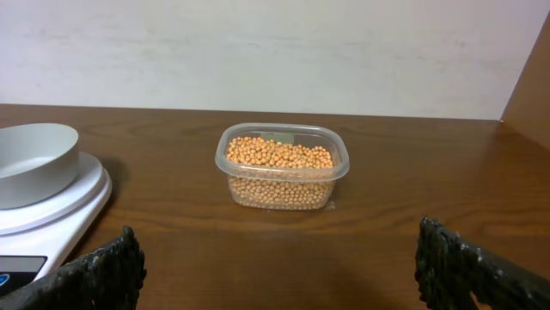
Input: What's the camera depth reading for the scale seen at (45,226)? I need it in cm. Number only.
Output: 28.2
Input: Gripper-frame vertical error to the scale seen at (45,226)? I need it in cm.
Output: down 11.4
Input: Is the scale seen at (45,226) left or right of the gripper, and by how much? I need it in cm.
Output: left 23.3
